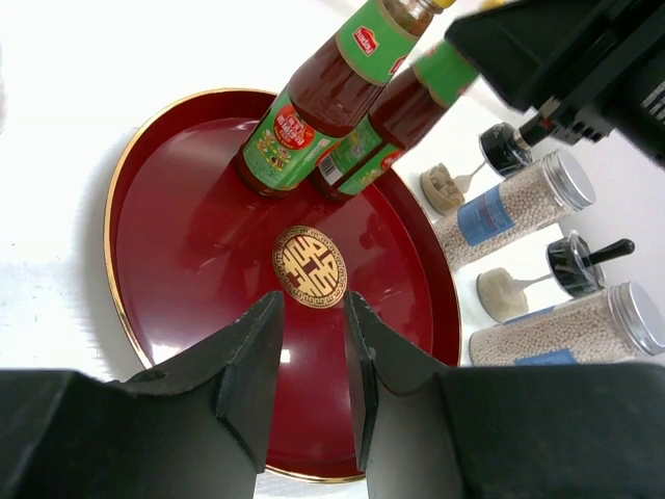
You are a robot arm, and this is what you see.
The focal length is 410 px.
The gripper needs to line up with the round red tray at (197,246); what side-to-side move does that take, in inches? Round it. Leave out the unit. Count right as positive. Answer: -3
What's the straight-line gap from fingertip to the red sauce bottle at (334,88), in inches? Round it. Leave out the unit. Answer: 6
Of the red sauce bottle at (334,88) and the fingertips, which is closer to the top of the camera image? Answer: the red sauce bottle at (334,88)
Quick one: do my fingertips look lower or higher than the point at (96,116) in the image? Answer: lower
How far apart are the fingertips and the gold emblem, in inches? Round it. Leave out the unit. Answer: 7
